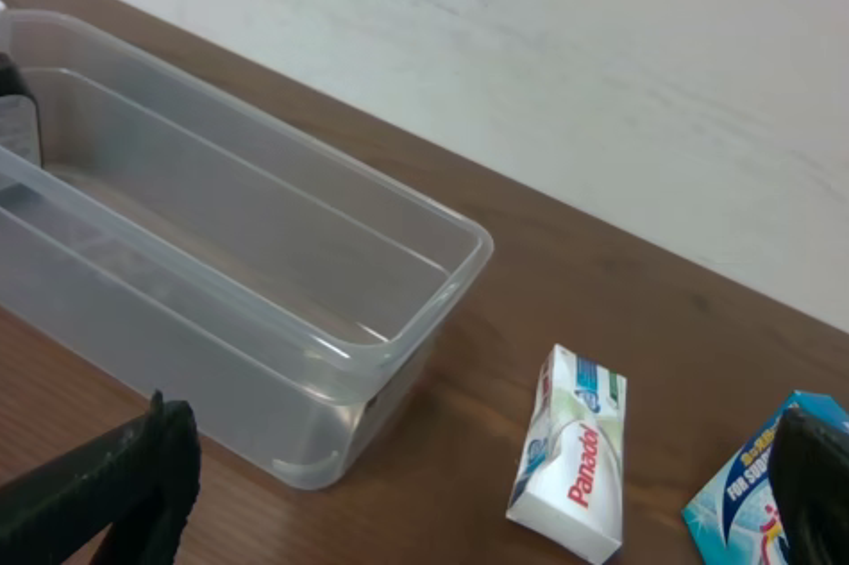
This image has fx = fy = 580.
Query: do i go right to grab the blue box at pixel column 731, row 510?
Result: Yep.
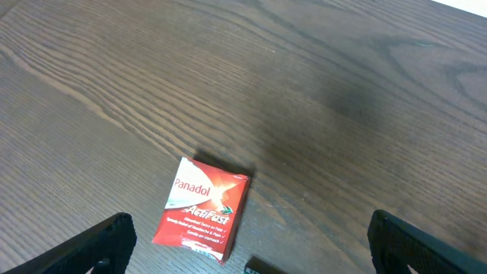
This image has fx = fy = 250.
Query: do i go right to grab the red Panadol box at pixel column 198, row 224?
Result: Nope.
